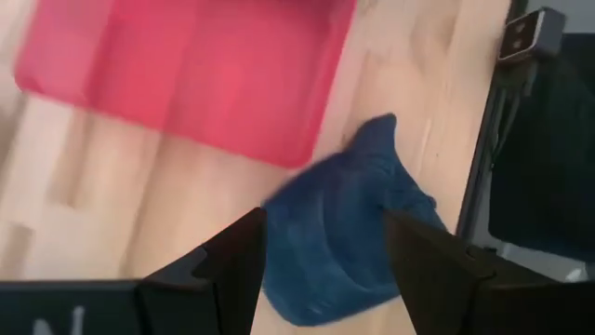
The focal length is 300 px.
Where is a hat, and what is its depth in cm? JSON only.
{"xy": [349, 232], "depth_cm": 28.6}
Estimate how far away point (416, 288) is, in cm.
8.4
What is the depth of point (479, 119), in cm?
35.9
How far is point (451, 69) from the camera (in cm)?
35.6
